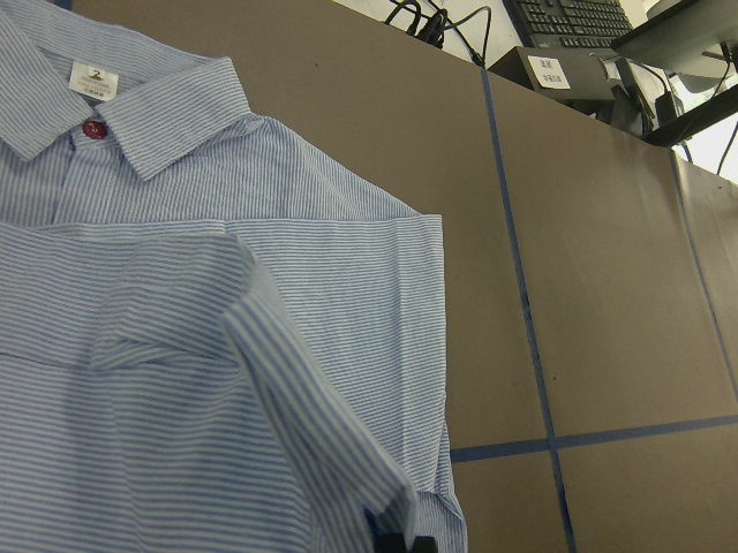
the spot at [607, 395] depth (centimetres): 54.0
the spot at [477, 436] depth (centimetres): 42.3
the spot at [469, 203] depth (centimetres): 50.9
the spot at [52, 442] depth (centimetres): 25.7
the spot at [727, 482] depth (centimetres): 62.4
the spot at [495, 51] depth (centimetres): 81.5
